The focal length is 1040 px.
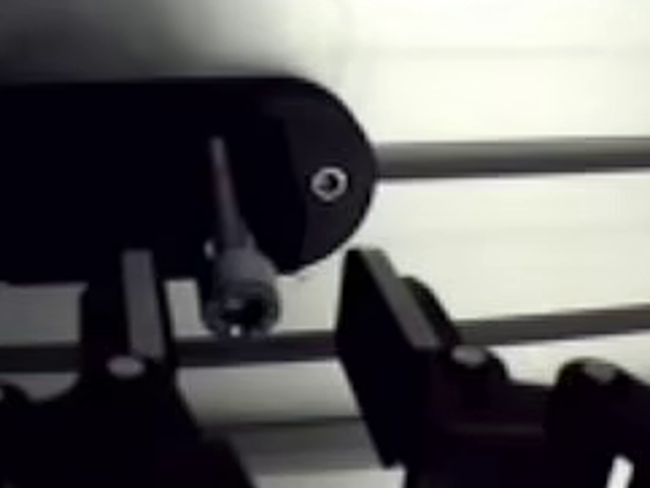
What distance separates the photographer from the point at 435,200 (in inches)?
9.98

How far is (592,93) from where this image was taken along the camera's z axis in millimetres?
249

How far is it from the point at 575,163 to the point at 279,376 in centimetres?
9.4

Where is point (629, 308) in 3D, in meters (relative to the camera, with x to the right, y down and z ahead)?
(0.089, 0.019, 0.291)

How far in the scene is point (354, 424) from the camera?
0.915 ft

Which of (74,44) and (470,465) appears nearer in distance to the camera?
(470,465)

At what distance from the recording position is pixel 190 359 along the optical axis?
10.22 inches

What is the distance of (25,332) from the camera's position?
0.245m

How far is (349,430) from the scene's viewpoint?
27.8cm

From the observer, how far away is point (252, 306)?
18.9 cm

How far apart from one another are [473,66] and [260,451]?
113 millimetres

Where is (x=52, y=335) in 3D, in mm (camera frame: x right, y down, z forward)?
(-66, 23, 247)

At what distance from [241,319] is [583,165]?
0.116 meters

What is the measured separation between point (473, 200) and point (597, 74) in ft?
0.145

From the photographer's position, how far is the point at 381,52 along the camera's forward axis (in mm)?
232

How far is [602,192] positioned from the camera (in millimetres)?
264

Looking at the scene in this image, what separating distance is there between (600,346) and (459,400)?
6.53 inches

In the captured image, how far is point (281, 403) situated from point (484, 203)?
7.4cm

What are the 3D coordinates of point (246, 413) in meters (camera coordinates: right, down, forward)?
(-0.020, 0.045, 0.271)

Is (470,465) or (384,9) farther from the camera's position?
(384,9)
